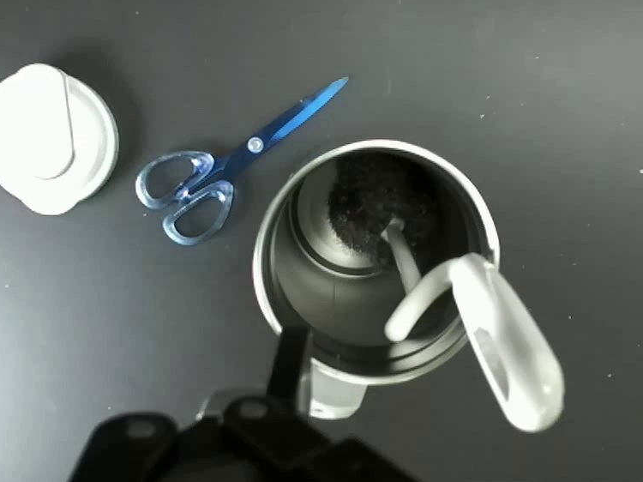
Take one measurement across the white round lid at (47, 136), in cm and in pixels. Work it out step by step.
Actual span ≈ 8.8 cm
Edge pixels: (4, 187), (89, 87)
Span in pixels = √((89 − 4)² + (187 − 87)²) = 131 px
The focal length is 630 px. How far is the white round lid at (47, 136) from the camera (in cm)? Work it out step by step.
Distance = focal length × actual span ÷ span in pixels = 630 × 8.8 ÷ 131 = 42.3 cm
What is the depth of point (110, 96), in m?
0.423
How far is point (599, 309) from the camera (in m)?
0.467
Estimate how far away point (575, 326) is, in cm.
46.9
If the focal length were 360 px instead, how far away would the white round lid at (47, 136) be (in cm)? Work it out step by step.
Distance = focal length × actual span ÷ span in pixels = 360 × 8.8 ÷ 131 = 24.2 cm
